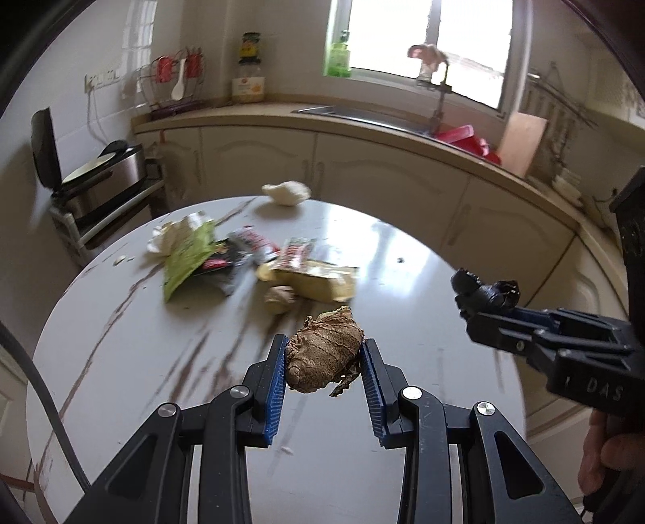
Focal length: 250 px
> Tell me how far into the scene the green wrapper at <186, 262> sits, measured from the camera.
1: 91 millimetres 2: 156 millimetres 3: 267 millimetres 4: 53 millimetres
3
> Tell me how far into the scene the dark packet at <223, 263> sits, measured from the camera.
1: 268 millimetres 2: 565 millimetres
1
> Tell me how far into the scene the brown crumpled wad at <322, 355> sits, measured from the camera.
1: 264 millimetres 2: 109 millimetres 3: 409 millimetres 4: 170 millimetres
2
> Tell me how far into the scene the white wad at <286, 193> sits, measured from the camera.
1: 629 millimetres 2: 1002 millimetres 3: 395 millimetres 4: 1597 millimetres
3
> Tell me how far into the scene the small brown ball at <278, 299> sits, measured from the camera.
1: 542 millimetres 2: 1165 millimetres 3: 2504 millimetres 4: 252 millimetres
4
